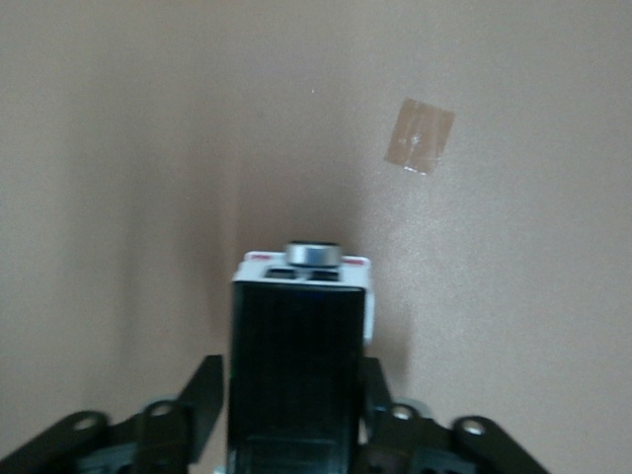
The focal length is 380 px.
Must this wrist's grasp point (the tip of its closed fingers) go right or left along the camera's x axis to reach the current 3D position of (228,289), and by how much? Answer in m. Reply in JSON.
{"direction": "left", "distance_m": 0.029}

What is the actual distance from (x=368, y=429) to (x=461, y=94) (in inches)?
5.47

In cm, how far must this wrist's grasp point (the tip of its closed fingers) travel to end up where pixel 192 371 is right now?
4.6

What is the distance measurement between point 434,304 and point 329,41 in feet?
0.41

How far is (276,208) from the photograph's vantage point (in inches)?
6.61

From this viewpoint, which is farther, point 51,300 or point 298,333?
point 51,300

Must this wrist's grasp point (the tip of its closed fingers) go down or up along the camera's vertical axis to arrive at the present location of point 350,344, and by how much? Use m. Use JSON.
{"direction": "up", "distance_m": 0.025}

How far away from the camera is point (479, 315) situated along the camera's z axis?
16.8cm

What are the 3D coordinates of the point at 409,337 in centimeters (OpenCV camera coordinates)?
(4.0, 4.4, 16.9)

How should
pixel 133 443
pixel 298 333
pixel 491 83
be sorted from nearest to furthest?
pixel 133 443
pixel 298 333
pixel 491 83

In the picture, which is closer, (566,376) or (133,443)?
(133,443)

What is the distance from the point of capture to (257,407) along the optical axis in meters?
0.13

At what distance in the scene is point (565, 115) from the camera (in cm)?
16.5

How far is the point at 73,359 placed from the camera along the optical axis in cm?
17.1

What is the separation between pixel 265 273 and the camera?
0.424 feet

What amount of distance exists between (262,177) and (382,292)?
0.240ft

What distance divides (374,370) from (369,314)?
0.03 m

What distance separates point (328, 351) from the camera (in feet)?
0.41

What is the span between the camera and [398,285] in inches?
6.62

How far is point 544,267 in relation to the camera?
16.7 cm

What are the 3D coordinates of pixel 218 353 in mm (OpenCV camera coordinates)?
(-45, 51, 170)

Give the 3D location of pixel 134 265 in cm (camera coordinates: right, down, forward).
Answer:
(-8.2, 1.2, 16.9)

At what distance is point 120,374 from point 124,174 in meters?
0.09

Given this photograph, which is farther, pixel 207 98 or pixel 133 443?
pixel 207 98

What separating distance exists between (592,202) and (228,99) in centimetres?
16.6

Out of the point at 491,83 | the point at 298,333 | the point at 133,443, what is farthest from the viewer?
the point at 491,83

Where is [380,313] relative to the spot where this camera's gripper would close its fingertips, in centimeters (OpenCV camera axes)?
(3.8, -2.7, 0.5)
